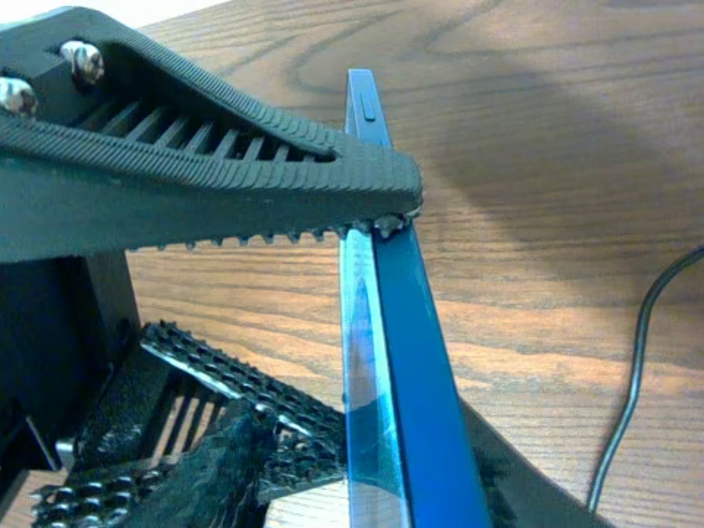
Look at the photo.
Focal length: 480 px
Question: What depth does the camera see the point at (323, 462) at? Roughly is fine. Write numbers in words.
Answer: five inches

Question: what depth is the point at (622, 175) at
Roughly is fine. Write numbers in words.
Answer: twelve inches

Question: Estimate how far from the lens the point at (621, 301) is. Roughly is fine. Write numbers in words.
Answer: eleven inches

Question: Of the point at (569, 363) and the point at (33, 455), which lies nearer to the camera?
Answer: the point at (33, 455)

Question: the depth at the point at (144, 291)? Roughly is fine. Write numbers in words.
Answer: fifteen inches

